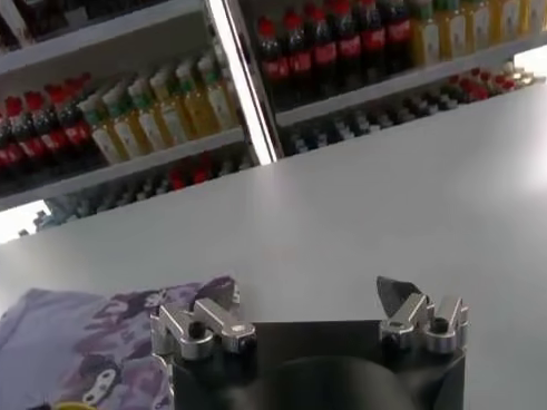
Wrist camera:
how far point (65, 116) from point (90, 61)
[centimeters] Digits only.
34.8

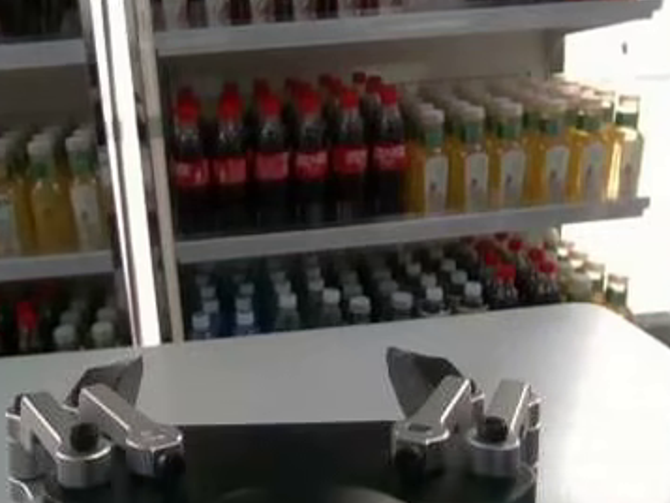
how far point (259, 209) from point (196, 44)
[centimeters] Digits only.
30.4

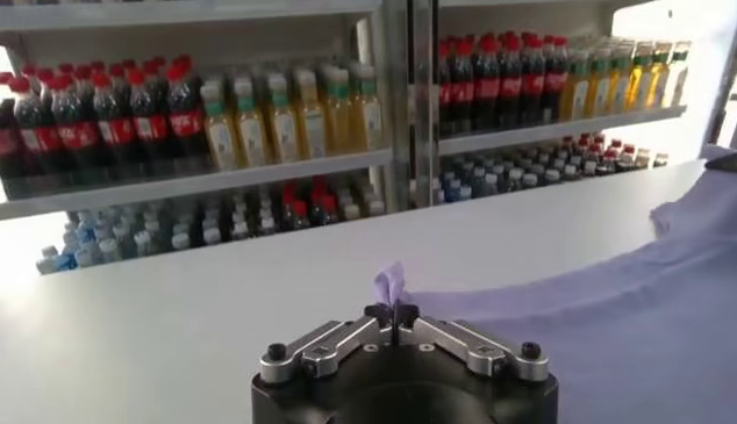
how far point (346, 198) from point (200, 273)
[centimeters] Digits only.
74.5

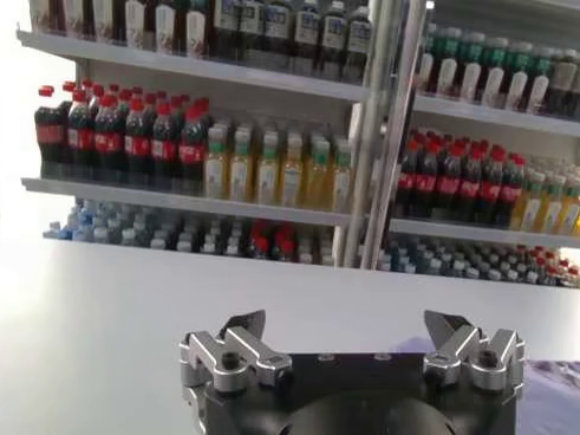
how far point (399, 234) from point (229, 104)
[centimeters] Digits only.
75.8

